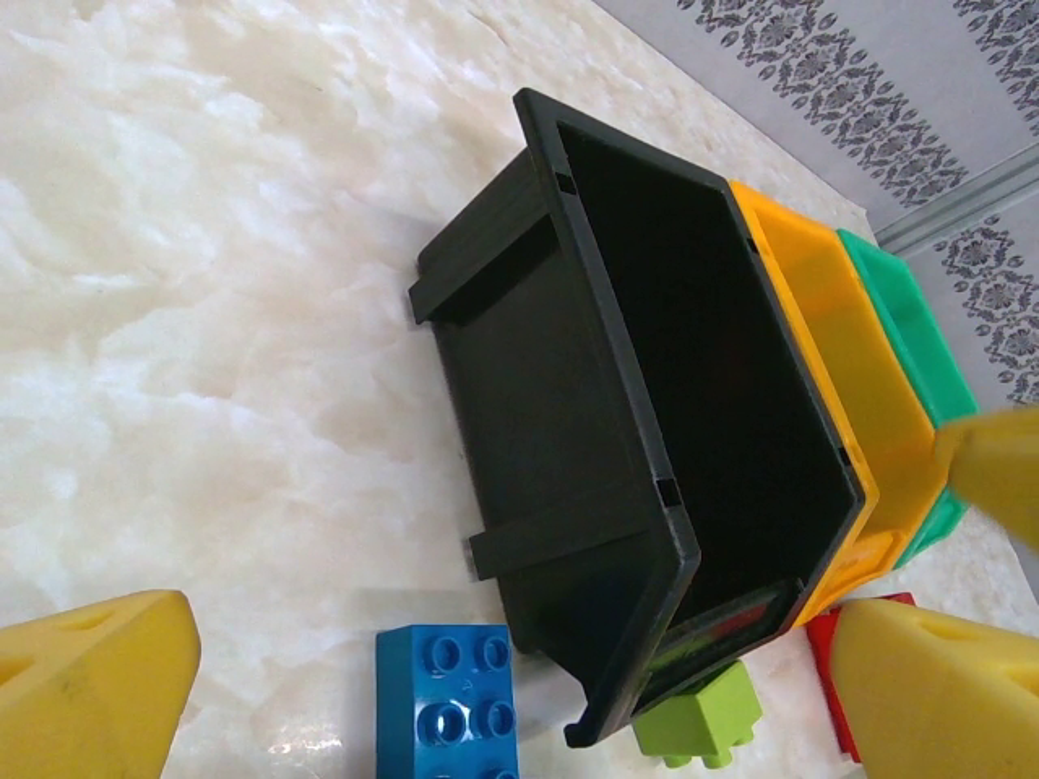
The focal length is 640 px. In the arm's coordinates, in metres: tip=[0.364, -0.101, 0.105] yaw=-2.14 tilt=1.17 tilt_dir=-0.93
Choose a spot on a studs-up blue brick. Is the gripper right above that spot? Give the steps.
Studs-up blue brick: at (445, 718)
Going straight down, the gripper lands at: (269, 694)
Gap right in the picture: about 0.038 m
Gap up in the picture: about -0.003 m
Picture right, in the arm's axes = (cos(yaw), sin(yaw)) = (cos(-2.14), sin(-2.14)) = (-0.539, -0.842)
Picture up, in the arm's axes = (-sin(yaw), cos(yaw)) = (0.842, -0.539)
Move = gap right * picture right + gap up * picture up = 0.038 * (-0.539, -0.842) + (-0.003) * (0.842, -0.539) = (-0.023, -0.030) m
New position = tip + move = (0.364, -0.101) + (-0.023, -0.030) = (0.341, -0.131) m
Distance to move = sqrt((-0.023)^2 + (-0.030)^2) = 0.038 m
Lined up (within 0.02 m)? 0.038 >= 0.02, so no
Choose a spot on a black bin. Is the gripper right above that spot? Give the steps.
Black bin: at (669, 490)
Going straight down, the gripper lands at: (269, 694)
Gap right in the picture: about 0.055 m
Gap up in the picture: about 0.042 m
Picture right, in the arm's axes = (cos(yaw), sin(yaw)) = (cos(-2.14), sin(-2.14)) = (-0.539, -0.842)
Picture up, in the arm's axes = (-sin(yaw), cos(yaw)) = (0.842, -0.539)
Move = gap right * picture right + gap up * picture up = 0.055 * (-0.539, -0.842) + 0.042 * (0.842, -0.539) = (0.006, -0.069) m
New position = tip + move = (0.364, -0.101) + (0.006, -0.069) = (0.370, -0.170) m
Distance to move = sqrt(0.006^2 + (-0.069)^2) = 0.069 m
Lined up (within 0.02 m)? 0.069 >= 0.02, so no
